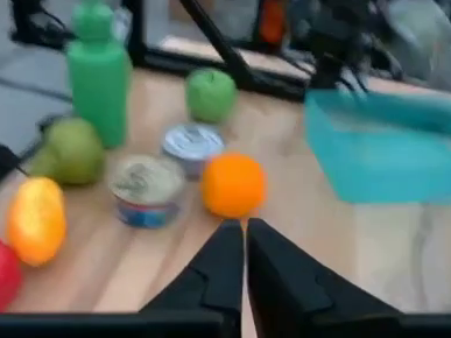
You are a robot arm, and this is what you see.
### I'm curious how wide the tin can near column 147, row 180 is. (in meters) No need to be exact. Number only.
0.08

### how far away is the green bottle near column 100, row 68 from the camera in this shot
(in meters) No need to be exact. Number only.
0.45

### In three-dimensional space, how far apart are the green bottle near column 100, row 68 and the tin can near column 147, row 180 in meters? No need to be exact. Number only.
0.15

